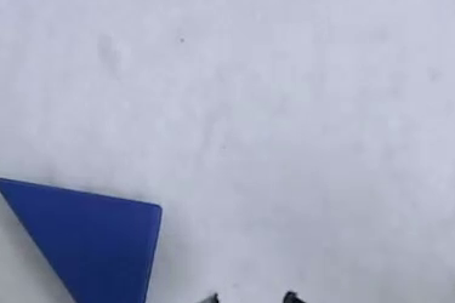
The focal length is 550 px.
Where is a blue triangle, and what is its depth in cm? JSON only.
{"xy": [89, 249], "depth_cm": 14.7}
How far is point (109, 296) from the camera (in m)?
0.147
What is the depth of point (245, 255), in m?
0.156
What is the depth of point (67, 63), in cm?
15.8
